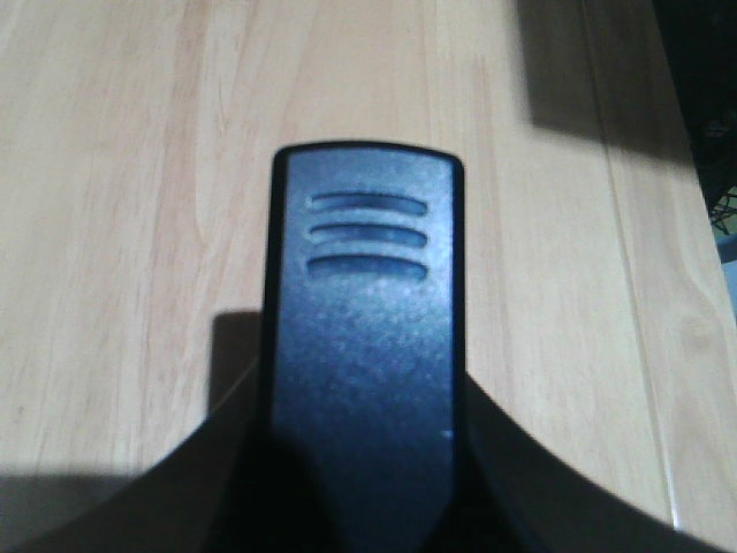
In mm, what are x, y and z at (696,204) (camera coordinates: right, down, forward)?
(129, -18, 215)

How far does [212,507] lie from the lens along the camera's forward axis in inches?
2.61

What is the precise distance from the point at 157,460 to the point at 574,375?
119 mm

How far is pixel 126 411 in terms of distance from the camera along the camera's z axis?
135mm

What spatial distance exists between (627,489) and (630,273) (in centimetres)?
7.0

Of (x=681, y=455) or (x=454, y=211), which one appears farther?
(x=681, y=455)

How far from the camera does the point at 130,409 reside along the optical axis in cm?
13.6

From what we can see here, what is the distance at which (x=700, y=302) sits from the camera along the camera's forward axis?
0.195 m

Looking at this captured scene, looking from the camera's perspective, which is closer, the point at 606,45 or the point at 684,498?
the point at 684,498

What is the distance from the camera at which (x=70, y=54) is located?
0.180 metres

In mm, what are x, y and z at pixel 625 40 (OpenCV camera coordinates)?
(119, -92, 249)

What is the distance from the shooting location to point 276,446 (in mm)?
74

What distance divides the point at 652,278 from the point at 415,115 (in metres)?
0.099

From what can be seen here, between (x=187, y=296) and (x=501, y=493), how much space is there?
0.103 meters

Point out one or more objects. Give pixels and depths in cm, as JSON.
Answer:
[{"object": "stapler", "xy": [363, 345], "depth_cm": 7.6}]

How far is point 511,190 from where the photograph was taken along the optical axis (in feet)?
0.648

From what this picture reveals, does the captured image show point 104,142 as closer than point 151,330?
No

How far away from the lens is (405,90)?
0.205 metres
